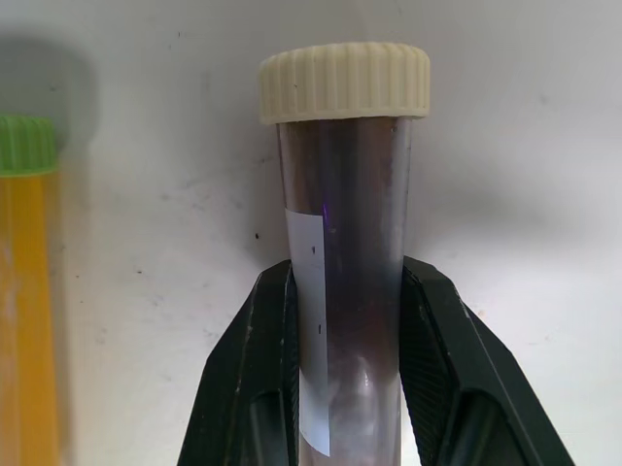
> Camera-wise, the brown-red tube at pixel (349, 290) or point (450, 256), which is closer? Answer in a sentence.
In this photo, of the brown-red tube at pixel (349, 290) and point (450, 256), the one closer to the camera is the brown-red tube at pixel (349, 290).
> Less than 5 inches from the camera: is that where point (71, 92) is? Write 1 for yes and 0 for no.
1
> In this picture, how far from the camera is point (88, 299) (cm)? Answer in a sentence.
From where the picture was taken, point (88, 299) is about 10.6 centimeters away.
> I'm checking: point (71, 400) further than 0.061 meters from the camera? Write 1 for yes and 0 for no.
1
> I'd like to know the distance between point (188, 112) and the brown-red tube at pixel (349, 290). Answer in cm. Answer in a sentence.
The segment joining point (188, 112) and the brown-red tube at pixel (349, 290) has a length of 5.7 centimeters.
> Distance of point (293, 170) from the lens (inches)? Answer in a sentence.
Point (293, 170) is at a depth of 2.9 inches.
